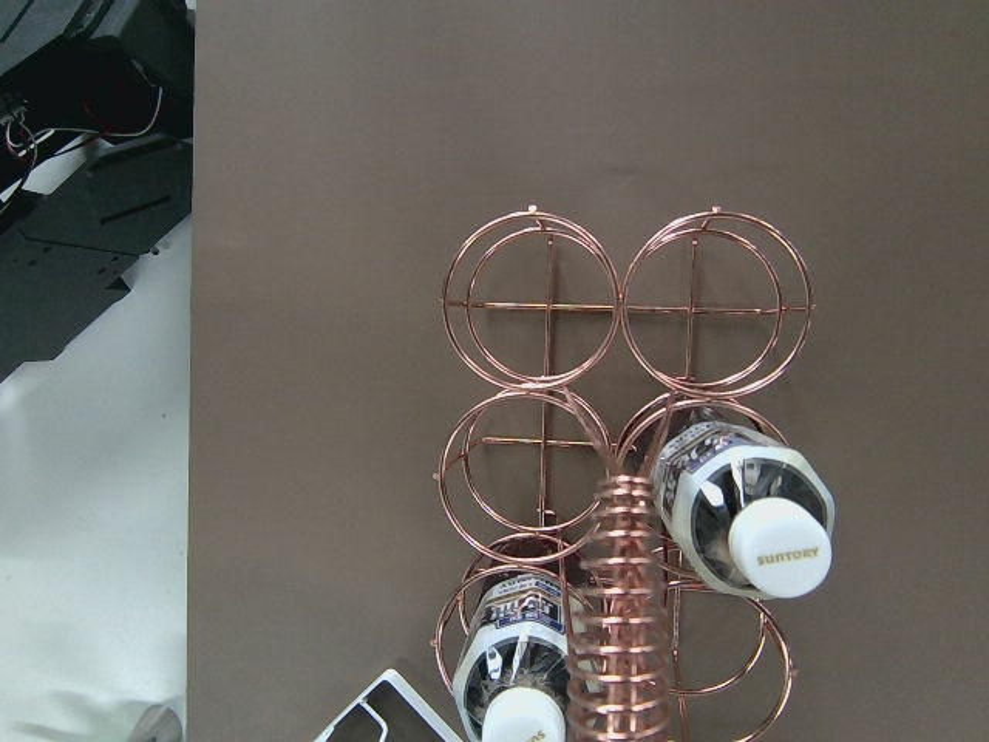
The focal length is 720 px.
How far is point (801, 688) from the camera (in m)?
0.454
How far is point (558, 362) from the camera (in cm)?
46.6
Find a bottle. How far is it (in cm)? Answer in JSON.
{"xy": [781, 509], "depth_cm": 26.5}
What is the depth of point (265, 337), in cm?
49.5
